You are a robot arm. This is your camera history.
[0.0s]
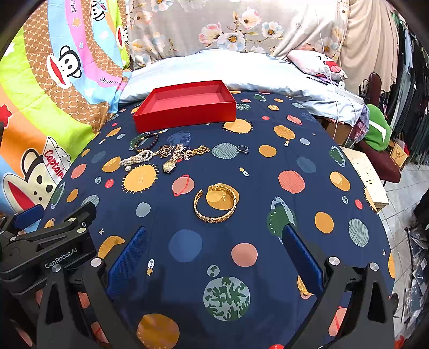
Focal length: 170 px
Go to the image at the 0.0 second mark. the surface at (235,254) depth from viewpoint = 18 cm
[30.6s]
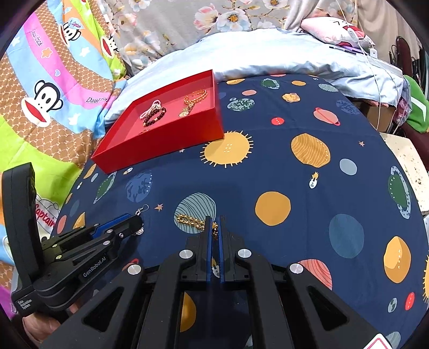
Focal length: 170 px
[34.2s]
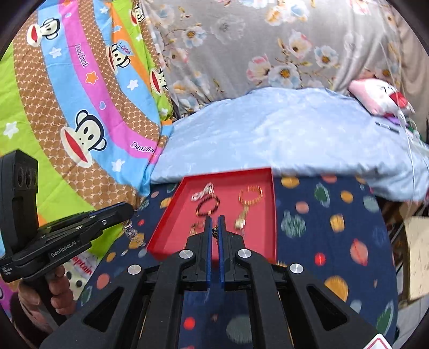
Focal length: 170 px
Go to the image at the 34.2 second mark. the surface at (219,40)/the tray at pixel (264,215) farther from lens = The surface at (219,40)
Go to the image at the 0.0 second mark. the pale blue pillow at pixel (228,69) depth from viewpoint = 71 cm
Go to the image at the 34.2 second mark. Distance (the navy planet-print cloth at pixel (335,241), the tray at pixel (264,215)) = 17 cm
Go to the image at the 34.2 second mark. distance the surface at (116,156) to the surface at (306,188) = 65 cm
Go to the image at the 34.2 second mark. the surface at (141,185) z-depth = 53 cm
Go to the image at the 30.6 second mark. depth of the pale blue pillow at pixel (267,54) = 40 cm
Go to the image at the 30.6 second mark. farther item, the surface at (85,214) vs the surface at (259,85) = The surface at (259,85)
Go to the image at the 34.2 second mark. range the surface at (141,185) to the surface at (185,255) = 51 cm
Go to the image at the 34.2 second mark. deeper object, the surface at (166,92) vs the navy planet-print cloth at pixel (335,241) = The surface at (166,92)
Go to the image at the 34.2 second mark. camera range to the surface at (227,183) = 45 cm
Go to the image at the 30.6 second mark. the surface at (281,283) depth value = 6 cm
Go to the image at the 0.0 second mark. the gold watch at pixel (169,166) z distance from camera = 28 cm
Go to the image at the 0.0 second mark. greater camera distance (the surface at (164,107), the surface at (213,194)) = The surface at (164,107)
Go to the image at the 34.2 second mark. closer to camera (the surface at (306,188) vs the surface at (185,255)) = The surface at (185,255)
